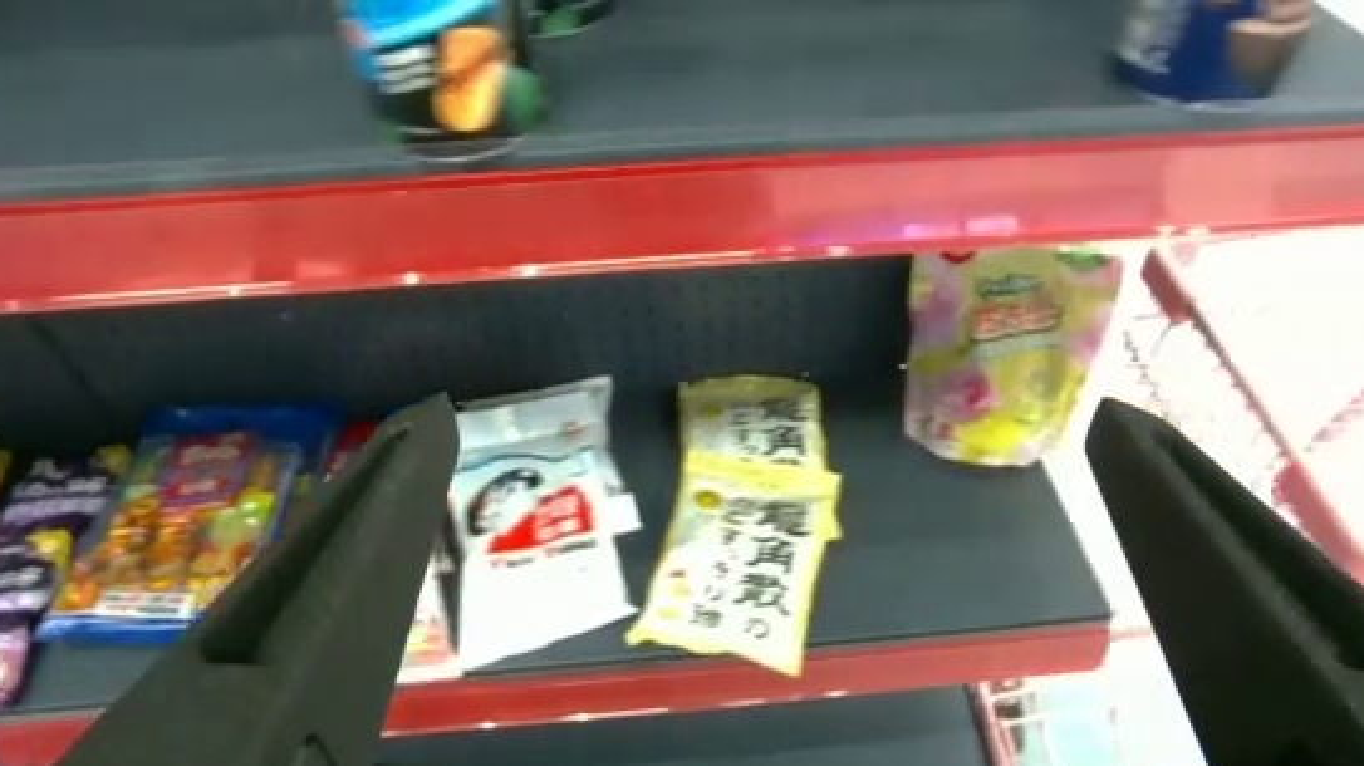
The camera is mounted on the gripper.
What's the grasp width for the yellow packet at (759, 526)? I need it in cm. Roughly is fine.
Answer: 12
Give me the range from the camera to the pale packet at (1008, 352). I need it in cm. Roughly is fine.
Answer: 71
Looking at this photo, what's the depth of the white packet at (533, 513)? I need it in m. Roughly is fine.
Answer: 0.68
